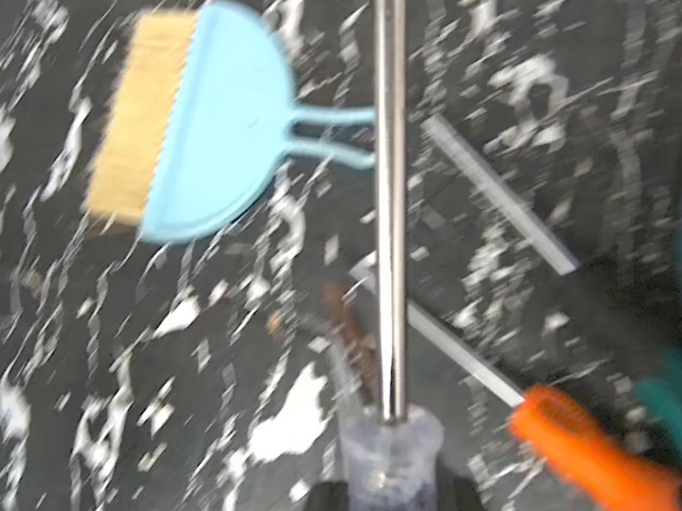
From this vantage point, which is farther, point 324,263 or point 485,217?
point 324,263

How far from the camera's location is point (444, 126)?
0.263 meters

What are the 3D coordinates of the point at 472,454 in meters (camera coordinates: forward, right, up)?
(0.238, 0.053, -0.072)

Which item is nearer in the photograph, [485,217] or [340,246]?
[485,217]

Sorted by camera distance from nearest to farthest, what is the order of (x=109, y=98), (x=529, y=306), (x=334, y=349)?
(x=529, y=306)
(x=334, y=349)
(x=109, y=98)

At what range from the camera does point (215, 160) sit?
29.8 centimetres

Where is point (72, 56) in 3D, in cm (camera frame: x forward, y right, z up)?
(35.3, -15.8, 11.2)

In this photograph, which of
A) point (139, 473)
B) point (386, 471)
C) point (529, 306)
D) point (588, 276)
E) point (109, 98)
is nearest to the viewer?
point (386, 471)

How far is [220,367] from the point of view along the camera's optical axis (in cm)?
28.4

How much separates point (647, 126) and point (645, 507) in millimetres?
136

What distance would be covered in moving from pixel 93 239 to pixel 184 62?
3.90 inches

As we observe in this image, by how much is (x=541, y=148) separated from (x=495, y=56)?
4.8cm

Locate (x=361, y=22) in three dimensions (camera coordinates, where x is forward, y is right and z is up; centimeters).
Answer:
(28.9, 1.1, 11.2)

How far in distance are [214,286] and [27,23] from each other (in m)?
0.215

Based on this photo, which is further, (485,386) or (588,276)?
(485,386)

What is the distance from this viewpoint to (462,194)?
0.840 feet

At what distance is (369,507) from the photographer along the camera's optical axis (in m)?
0.089

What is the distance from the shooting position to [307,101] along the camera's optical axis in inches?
11.49

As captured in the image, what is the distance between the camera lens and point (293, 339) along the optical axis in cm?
27.4

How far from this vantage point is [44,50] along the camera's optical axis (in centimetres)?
36.1

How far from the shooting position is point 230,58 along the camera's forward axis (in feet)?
1.002

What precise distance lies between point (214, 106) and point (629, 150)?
0.660 feet

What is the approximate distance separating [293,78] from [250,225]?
0.074 m
